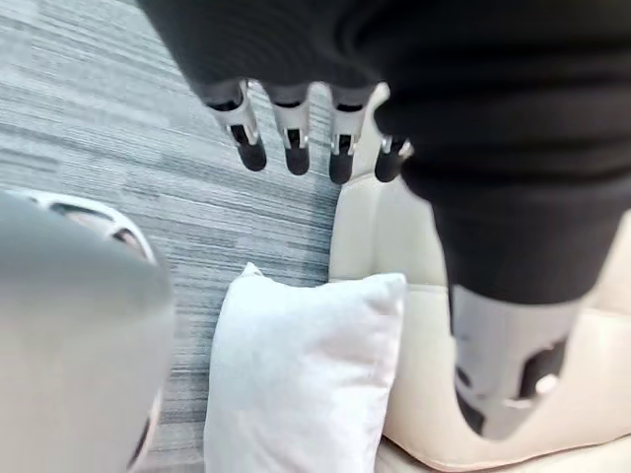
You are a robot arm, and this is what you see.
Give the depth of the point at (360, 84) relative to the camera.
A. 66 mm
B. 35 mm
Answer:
A
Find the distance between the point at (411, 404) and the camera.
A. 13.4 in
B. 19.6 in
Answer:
A
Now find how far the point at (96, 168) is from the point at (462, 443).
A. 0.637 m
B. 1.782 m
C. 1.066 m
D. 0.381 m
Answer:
A
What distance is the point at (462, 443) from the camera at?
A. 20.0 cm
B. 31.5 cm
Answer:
B
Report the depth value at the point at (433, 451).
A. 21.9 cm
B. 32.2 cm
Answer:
B
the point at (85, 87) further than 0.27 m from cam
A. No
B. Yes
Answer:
B
